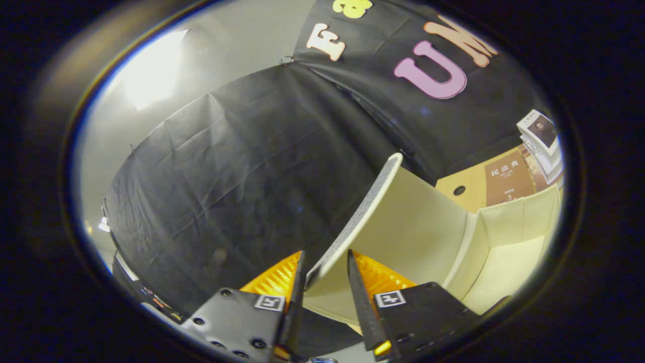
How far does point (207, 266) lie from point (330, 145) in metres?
0.84

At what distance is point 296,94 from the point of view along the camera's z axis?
0.78m

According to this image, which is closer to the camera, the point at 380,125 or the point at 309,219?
the point at 309,219

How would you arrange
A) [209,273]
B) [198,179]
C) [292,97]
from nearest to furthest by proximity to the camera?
[209,273]
[198,179]
[292,97]

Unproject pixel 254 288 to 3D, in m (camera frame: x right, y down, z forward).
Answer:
(-0.044, 0.071, 0.076)

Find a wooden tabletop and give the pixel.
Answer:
[466,189]

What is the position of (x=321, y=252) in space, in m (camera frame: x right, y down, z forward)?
(-0.019, 0.291, 0.607)

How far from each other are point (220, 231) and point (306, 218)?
1.180 ft

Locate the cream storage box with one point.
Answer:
[509,227]

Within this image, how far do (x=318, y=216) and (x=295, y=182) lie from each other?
182mm

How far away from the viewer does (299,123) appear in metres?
0.74

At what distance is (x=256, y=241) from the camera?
564 mm

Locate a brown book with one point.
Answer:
(509,179)

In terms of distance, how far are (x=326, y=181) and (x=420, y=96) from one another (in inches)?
26.21

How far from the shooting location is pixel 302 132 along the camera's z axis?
73.2cm

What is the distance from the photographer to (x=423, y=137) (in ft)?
2.38

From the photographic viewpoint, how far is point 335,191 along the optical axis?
698mm

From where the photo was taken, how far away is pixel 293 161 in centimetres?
68.5

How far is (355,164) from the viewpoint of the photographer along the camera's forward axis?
2.452 ft

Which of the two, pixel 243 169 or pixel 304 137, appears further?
pixel 304 137
